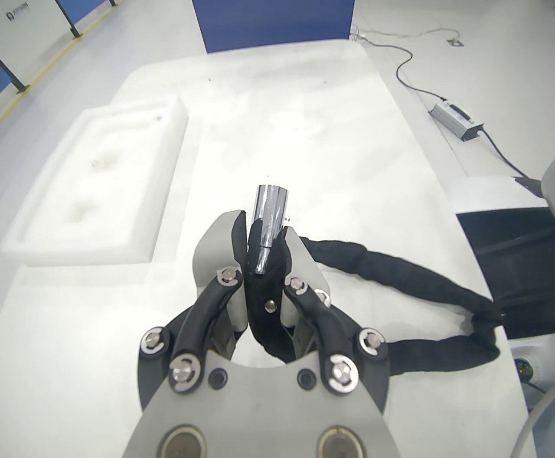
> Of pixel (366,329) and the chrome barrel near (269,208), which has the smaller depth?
pixel (366,329)
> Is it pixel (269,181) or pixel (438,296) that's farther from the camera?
pixel (269,181)
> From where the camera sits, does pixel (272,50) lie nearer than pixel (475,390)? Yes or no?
no
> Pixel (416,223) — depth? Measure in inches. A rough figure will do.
~10 inches
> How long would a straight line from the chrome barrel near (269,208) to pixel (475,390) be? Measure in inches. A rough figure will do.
~10 inches
